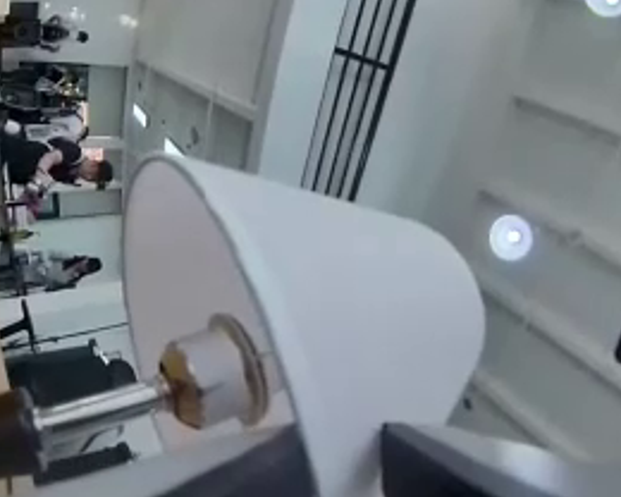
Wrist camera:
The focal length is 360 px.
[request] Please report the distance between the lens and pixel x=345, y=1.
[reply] 2.50m.
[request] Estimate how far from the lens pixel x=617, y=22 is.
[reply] 3.18m.
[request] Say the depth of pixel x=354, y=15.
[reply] 2.76m.
